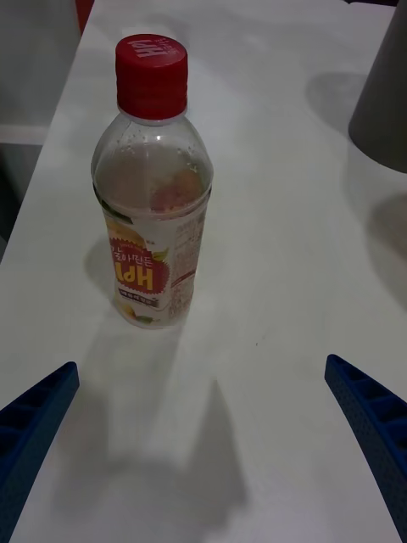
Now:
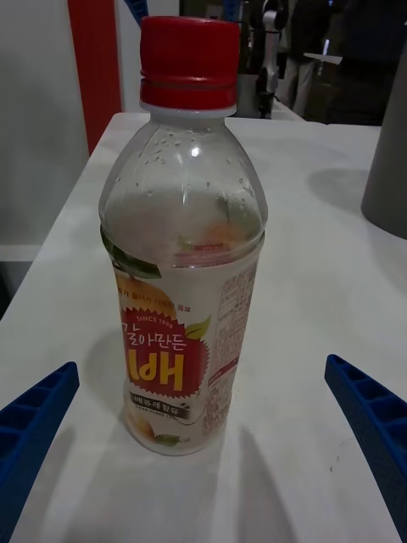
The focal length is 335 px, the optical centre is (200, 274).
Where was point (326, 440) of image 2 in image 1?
[259, 326]
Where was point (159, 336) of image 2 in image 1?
[135, 256]
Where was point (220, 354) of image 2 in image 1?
[178, 268]
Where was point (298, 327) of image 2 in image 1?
[259, 241]
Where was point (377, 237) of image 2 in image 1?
[354, 157]
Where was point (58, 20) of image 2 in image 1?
out of view
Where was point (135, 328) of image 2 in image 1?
[119, 250]
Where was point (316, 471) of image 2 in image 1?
[247, 345]
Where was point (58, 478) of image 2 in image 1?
[70, 338]
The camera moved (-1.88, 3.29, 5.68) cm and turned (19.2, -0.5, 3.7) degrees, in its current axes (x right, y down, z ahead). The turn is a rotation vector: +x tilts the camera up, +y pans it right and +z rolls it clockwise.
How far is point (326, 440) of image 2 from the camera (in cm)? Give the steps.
Match in image 1: (259, 326)
Lens distortion: small
Without the rotation = (259, 326) rotated by (-19.2, 0.5, -3.7) degrees = (277, 448)
Disparity in x = 277 - 326 = -49 px
Pixels from centre = 277 - 200 = 77 px
Depth = (focal length * move right - pixels from centre * move ahead) / disparity = (335 * (-1.88) - 77 * 5.68) / (-49) = (-629.8 - 437.36) / (-49) = -1067.16 / (-49) = 21.8 cm
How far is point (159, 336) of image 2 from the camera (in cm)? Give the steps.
Match in image 1: (135, 256)
Lens distortion: small
Without the rotation = (135, 256) rotated by (-19.2, 0.5, -3.7) degrees = (138, 375)
Disparity in y = 375 - 336 = 39 px
Pixels from centre = 375 - 274 = 101 px
Depth = (focal length * move down - pixels from centre * move ahead) / disparity = (335 * 3.29 - 101 * 5.68) / 39 = (1102.15 - 573.68) / 39 = 528.47 / 39 = 13.6 cm
